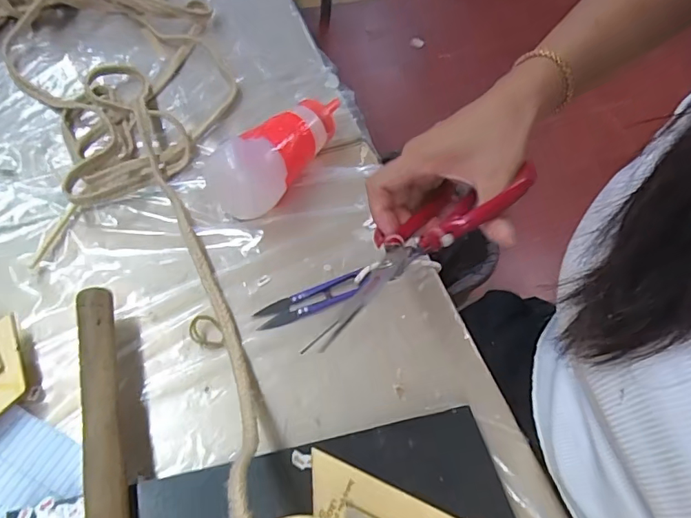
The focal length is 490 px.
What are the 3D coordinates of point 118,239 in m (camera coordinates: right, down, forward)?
(-0.193, -0.017, 0.414)

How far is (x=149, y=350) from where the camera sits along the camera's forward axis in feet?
1.210

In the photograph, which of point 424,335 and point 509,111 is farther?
point 424,335

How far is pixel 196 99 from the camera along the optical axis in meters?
0.515

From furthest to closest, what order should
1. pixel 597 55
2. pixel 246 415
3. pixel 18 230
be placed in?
pixel 18 230 → pixel 597 55 → pixel 246 415

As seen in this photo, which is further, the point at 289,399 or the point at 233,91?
the point at 233,91

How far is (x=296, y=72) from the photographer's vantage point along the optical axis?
543mm

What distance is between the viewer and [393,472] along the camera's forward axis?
316 millimetres

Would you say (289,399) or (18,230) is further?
(18,230)

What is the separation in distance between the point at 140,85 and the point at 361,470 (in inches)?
17.39

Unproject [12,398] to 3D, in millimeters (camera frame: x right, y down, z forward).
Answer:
(-225, 94, 327)

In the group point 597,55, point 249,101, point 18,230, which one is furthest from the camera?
point 249,101

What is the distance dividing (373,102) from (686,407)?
1622 millimetres

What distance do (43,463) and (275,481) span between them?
0.159 meters

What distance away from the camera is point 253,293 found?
402 millimetres

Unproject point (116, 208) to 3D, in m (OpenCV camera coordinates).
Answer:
(-0.205, -0.045, 0.435)

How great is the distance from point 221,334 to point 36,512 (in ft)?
0.514

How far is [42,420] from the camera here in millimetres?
336

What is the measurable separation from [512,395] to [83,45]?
0.577 metres

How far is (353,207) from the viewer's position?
1.474 feet

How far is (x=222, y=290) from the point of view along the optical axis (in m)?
0.396

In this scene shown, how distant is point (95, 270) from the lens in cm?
39.9

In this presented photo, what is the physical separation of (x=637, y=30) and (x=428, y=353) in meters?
0.274
